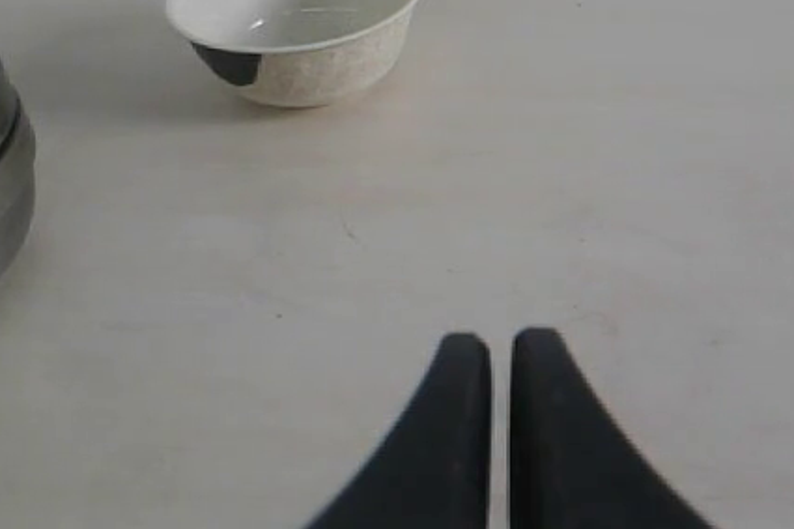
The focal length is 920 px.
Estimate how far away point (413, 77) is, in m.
0.484
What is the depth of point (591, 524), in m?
0.073
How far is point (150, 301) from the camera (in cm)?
36.3
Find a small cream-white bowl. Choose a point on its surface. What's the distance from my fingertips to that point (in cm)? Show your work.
Where the fingertips would meet: at (499, 396), depth ≈ 12.0 cm
Small cream-white bowl: at (296, 19), depth ≈ 50.2 cm
Ahead = object depth − fingertip depth = 50.2 − 12.0 = 38.2 cm
Right of the fingertips ≈ -11.3 cm
Down from the fingertips ≈ -10.4 cm
Total distance = √(ahead² + right² + down²) = √(38.2² + (-11.3)² + (-10.4)²) = 41.2 cm
